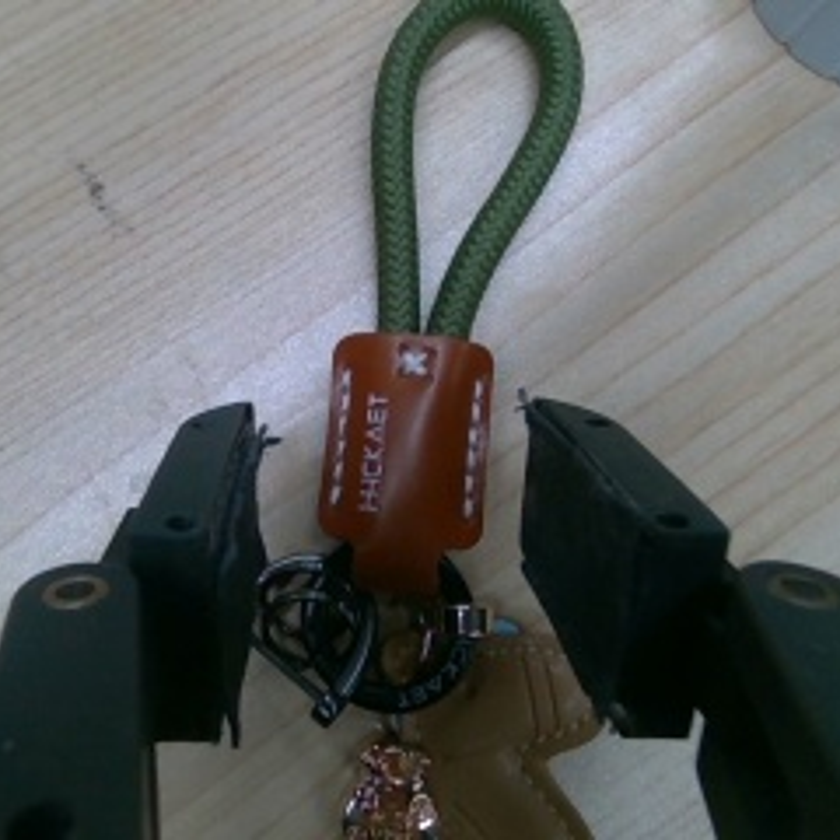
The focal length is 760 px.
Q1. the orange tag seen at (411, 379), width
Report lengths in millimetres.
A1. 25 millimetres

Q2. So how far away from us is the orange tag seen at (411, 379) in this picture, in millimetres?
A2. 117 millimetres

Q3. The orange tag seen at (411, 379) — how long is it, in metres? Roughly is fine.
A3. 0.04 metres

